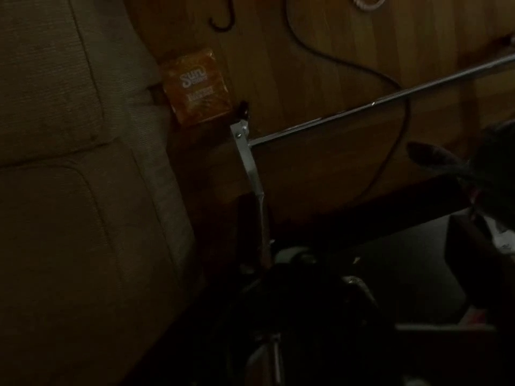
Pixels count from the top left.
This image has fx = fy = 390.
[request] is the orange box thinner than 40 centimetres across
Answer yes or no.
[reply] yes
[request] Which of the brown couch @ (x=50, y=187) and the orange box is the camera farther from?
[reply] the orange box
